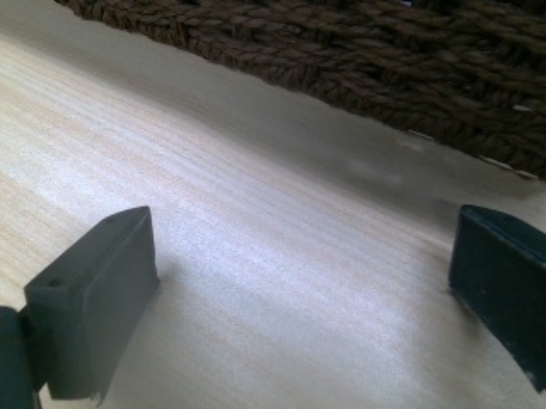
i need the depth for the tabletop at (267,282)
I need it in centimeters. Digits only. 10.3
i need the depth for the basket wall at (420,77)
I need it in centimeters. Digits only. 10.4
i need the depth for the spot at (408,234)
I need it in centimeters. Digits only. 11.0
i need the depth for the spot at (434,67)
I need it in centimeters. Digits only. 10.0
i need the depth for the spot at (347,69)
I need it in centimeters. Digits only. 11.3
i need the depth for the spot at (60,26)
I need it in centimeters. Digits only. 15.3
